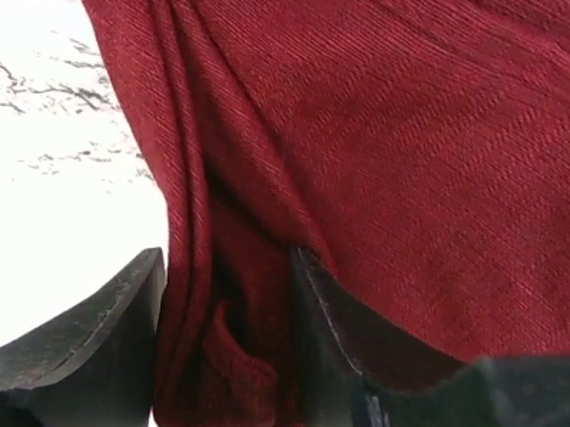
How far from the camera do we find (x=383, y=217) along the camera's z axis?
150 millimetres

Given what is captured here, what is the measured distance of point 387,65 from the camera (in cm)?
12.9

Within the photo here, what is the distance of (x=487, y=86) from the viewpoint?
0.417 feet

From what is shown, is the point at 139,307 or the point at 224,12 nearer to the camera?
the point at 139,307

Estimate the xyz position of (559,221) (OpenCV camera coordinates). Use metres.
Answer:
(0.064, 0.002, 0.135)

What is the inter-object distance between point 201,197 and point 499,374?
0.367ft

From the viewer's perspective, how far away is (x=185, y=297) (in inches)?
5.70

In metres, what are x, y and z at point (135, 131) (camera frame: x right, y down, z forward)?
(-0.040, -0.022, 0.146)

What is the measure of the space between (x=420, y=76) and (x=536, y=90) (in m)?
0.03

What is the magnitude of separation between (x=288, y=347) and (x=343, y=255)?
2.9 cm

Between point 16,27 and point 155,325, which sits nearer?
point 155,325

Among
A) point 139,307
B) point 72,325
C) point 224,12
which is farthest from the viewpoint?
point 224,12

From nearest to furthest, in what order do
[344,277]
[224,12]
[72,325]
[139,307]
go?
1. [72,325]
2. [139,307]
3. [224,12]
4. [344,277]

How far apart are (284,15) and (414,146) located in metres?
0.04

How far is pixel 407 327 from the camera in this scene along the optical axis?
15.9 cm

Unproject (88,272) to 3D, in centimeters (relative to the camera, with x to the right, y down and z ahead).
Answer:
(-6.8, 2.1, 19.2)

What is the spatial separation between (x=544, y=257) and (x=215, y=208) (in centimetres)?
8.3

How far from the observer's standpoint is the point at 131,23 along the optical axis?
0.14 metres

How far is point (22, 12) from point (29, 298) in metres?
0.10

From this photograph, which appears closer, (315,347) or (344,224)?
(315,347)

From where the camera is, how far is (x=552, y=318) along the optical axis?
0.14 m

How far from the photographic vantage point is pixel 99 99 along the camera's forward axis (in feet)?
0.54

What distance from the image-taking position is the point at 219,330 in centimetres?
14.8
